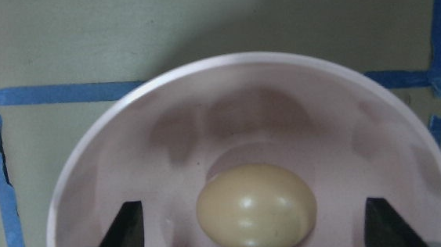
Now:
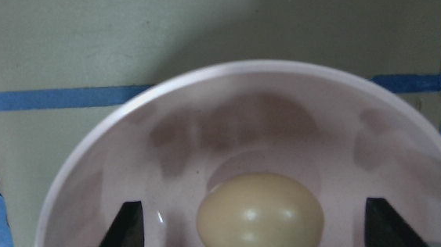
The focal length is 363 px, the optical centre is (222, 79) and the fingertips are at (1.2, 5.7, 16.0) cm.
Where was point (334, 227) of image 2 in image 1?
[328, 216]
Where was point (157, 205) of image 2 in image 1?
[159, 194]
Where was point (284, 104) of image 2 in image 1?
[281, 97]
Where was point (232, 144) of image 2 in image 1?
[231, 137]
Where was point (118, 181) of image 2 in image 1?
[123, 171]
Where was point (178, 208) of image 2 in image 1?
[180, 197]
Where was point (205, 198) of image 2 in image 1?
[205, 187]
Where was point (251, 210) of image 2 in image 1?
[248, 197]
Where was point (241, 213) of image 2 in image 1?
[238, 200]
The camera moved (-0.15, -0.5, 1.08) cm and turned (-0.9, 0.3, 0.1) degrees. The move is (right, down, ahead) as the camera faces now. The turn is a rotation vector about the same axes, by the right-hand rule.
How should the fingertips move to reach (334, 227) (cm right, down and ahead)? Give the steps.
In image 1: (328, 216)
Lens distortion: small
With the camera's turn undone = (328, 216) rotated by (0.9, -0.3, -0.1) degrees = (326, 209)
Parallax in y = 209 - 227 = -18 px
Pixels from centre = 209 - 79 = 130 px
Depth = (focal length * move down - pixels from centre * move ahead) / parallax = (363 * (-0.5) - 130 * 1.08) / (-18) = (-181.5 - 140.4) / (-18) = -321.9 / (-18) = 17.9 cm
Right of the camera = (x - centre x) * depth / focal length = (334 - 222) * 17.9 / 363 = 5.5 cm
Down from the camera = (y - centre y) * depth / focal length = (227 - 79) * 17.9 / 363 = 7.3 cm
Offset = (right, down, depth) - fingertips = (5.5, 7.3, 17.9) - (1.2, 5.7, 16.0) = (4.3, 1.6, 1.9) cm
Is that point where the fingertips would close? no
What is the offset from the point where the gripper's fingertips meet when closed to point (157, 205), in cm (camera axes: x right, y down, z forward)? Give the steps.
In image 1: (159, 194)
Lens distortion: small
With the camera's turn undone = (159, 194) rotated by (0.9, -0.3, -0.1) degrees = (158, 188)
Parallax in y = 188 - 205 = -17 px
Pixels from centre = 188 - 79 = 109 px
Depth = (focal length * move down - pixels from centre * move ahead) / parallax = (363 * (-0.5) - 109 * 1.08) / (-17) = (-181.5 - 117.72) / (-17) = -299.22 / (-17) = 17.6 cm
Right of the camera = (x - centre x) * depth / focal length = (157 - 222) * 17.6 / 363 = -3.2 cm
Down from the camera = (y - centre y) * depth / focal length = (205 - 79) * 17.6 / 363 = 6.1 cm
Offset = (right, down, depth) - fingertips = (-3.2, 6.1, 17.6) - (1.2, 5.7, 16.0) = (-4.4, 0.4, 1.6) cm
Is that point where the fingertips would close? maybe
